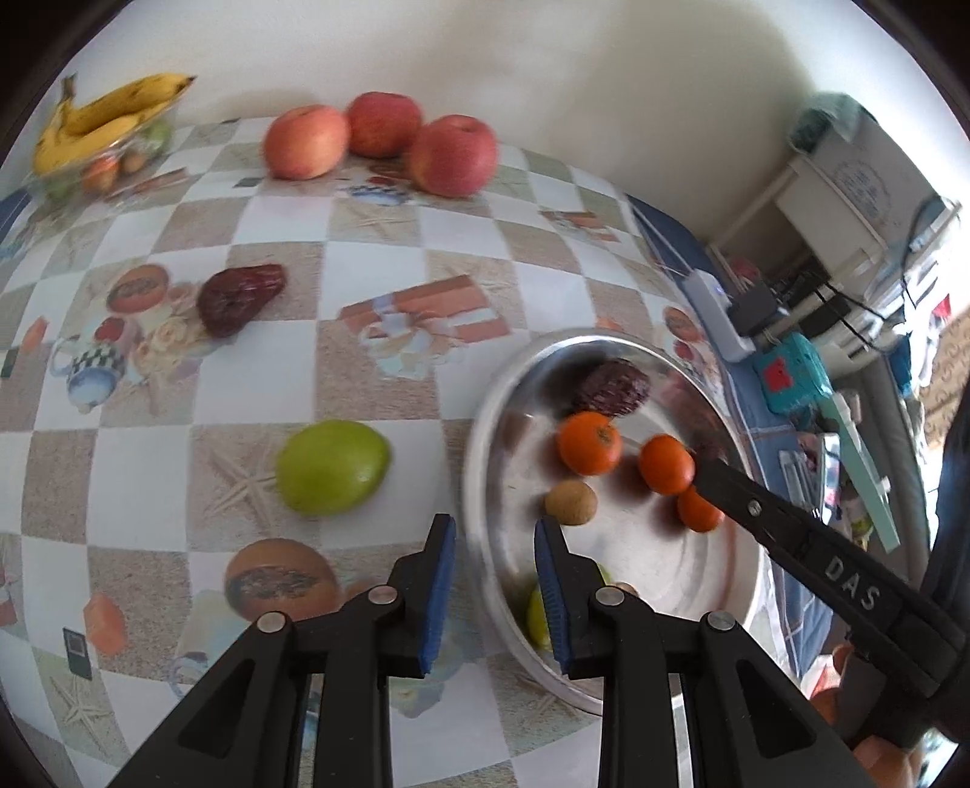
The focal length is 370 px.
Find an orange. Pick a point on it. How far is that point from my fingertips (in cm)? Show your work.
Where the fingertips would meet: at (490, 523), depth: about 13.1 cm
Orange: at (587, 441), depth: about 19.5 cm
Ahead = object depth - fingertip depth = 19.5 - 13.1 = 6.4 cm
Right of the fingertips: about 5.2 cm
Down from the fingertips: about -2.7 cm
Distance = sqrt(ahead^2 + right^2 + down^2) = sqrt(6.4^2 + 5.2^2 + (-2.7)^2) = 8.7 cm
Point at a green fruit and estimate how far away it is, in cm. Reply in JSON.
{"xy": [331, 466], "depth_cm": 13.5}
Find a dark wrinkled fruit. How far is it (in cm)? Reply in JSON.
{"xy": [234, 296], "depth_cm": 14.6}
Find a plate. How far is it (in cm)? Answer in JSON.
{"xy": [689, 573], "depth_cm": 22.1}
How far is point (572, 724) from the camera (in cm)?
15.1
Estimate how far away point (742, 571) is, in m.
0.214
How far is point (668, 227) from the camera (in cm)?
47.7
